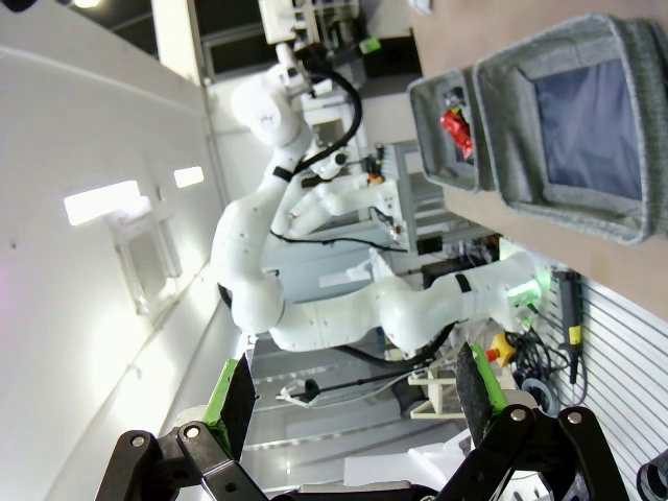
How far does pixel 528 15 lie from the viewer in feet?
1.364

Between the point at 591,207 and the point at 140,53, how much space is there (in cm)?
398.3

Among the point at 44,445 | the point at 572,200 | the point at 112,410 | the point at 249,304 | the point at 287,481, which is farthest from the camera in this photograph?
the point at 287,481

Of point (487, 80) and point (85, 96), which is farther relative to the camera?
point (85, 96)

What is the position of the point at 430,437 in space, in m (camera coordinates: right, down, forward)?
(1.065, 1.938, 3.776)

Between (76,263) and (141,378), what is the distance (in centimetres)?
88.5

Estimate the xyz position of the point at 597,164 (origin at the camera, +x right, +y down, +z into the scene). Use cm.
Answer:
(32.8, -11.9, 38.4)

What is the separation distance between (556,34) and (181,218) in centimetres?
382.7

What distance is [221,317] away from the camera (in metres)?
4.148

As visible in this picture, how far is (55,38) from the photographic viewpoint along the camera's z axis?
1.657 meters

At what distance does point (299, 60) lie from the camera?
0.721m

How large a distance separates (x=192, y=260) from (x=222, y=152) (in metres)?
2.512

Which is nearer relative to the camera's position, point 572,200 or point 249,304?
point 572,200

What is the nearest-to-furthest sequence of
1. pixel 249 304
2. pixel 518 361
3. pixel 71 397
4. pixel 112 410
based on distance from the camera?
pixel 249 304
pixel 518 361
pixel 71 397
pixel 112 410

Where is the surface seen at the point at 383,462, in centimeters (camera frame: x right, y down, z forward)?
(18.2, 72.9, 123.7)

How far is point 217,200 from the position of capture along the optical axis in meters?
5.170

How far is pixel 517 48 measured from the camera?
0.376 metres

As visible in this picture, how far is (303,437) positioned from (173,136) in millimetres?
3674

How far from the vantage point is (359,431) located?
3.996m

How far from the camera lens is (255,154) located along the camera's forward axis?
18.552ft

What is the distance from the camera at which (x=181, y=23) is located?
462.0 cm

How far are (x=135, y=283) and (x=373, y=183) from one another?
5.816ft

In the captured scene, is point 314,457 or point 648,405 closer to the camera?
point 648,405
